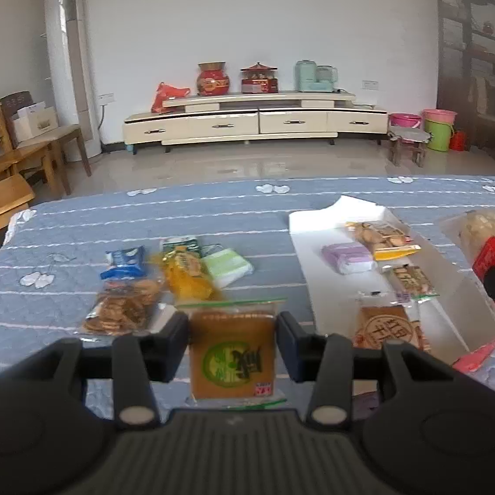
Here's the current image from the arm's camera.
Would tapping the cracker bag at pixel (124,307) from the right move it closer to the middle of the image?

no

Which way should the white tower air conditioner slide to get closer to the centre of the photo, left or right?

right

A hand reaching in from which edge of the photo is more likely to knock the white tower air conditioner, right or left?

left

